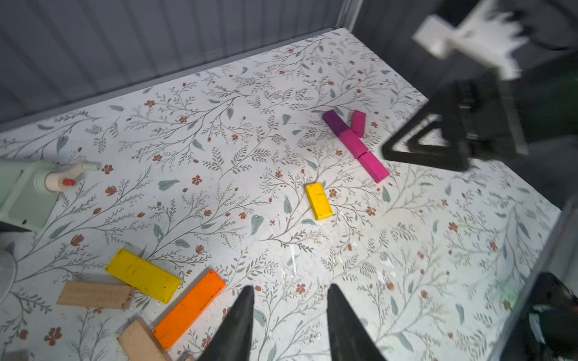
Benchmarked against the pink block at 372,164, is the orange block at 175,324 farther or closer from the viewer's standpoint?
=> closer
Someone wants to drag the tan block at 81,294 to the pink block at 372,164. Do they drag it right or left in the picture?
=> right
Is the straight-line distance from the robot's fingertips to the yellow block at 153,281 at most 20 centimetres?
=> no
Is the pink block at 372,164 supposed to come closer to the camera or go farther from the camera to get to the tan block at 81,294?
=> closer
